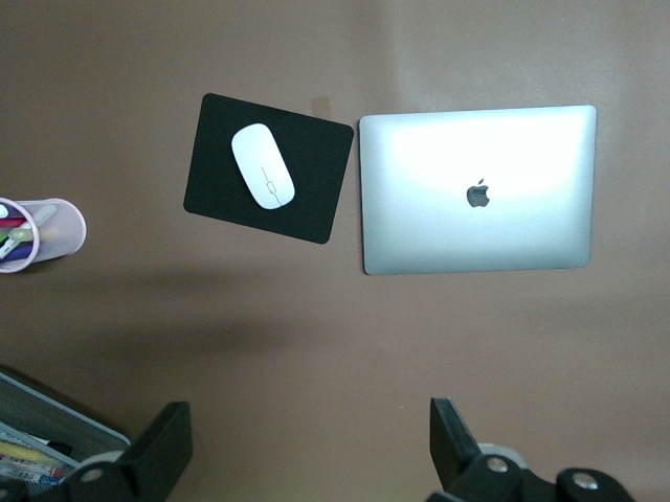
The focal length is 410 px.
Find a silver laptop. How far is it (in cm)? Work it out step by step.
Pixel: (468, 190)
Endpoints: (361, 195), (591, 185)
Apparent size = √((591 - 361)² + (195 - 185)²) = 230 px
Real size ≈ 29.9 cm
Distance = focal length · real size / apparent size = 410 · 29.9 / 230 = 53.3 cm
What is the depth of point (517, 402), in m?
0.580
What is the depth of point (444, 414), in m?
0.134
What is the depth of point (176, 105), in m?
0.536
